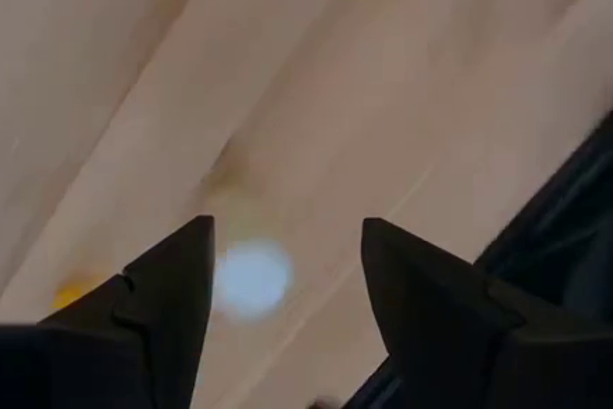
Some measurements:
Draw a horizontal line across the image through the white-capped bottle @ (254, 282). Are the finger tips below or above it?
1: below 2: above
2
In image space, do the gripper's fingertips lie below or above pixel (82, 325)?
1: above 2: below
1
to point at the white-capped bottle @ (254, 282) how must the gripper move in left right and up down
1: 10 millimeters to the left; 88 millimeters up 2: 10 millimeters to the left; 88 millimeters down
2
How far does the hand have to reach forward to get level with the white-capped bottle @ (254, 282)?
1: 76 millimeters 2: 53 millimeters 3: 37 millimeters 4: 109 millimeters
4
